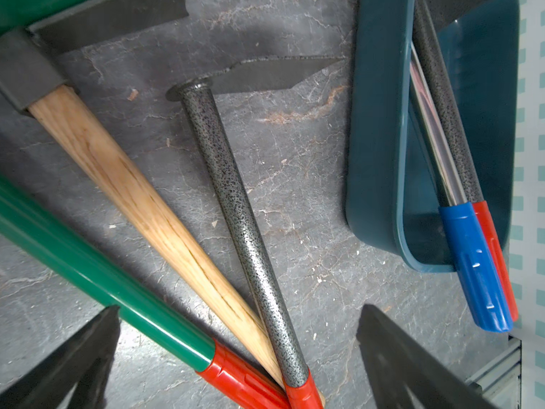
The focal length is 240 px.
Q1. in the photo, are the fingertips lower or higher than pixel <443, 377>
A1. In the photo, the fingertips appear higher than pixel <443, 377>.

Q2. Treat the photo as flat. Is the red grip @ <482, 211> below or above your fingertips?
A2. The red grip @ <482, 211> appears above the fingertips in the photo.

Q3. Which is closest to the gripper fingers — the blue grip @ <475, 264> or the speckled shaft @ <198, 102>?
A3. The speckled shaft — that one's closer.

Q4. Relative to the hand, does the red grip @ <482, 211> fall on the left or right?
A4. Right, as far as I can tell.

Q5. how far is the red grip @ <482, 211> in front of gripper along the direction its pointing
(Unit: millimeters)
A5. 142 mm more.

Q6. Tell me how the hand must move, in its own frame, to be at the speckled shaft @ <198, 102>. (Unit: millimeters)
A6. The gripper should go 25 mm to the left, 64 mm up and 99 mm forward.

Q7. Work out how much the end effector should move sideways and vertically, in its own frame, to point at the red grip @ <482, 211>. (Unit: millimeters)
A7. The in-plane displacement from the gripper axis to the red grip @ <482, 211> amounts to 245 mm to the right and 40 mm down.

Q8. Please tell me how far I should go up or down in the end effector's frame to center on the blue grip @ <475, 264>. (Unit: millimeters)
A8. For the arm to point straight at the blue grip @ <475, 264>, its up/down shift in the gripper frame is 74 mm down.

